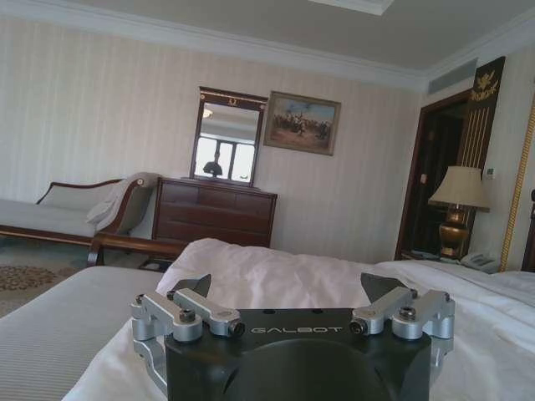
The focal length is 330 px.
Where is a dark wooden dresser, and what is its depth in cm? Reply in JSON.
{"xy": [196, 209], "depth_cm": 320.1}
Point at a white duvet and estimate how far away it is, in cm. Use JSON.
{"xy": [489, 367], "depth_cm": 78.2}
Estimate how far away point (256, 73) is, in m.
3.639
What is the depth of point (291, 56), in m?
3.660
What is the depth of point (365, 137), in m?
3.822
